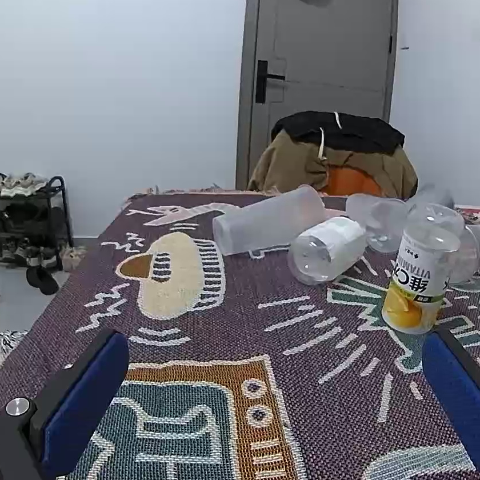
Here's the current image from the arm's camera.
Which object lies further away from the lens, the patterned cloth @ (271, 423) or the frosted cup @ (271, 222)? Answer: the frosted cup
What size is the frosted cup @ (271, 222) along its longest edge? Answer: Around 16.7 cm, longest side.
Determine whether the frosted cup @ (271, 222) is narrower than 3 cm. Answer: no
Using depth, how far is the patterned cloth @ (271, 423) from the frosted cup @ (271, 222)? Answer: The distance is about 30.4 cm.
